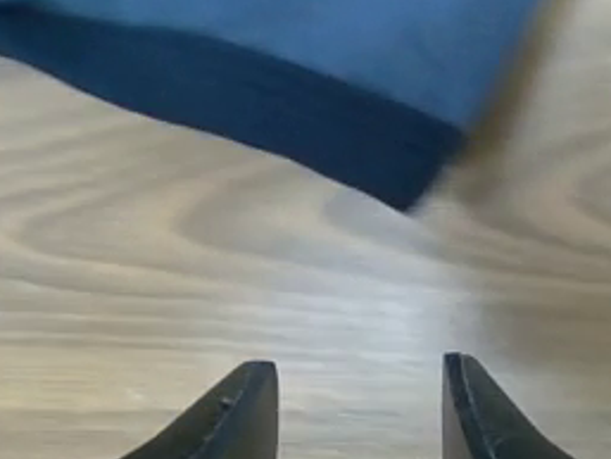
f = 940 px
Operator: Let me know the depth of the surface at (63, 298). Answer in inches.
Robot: 8.9 in
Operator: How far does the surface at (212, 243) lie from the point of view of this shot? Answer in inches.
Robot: 8.1 in
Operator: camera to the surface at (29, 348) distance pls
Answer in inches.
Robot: 9.2 in
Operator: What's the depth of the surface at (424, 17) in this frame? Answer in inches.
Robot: 6.9 in
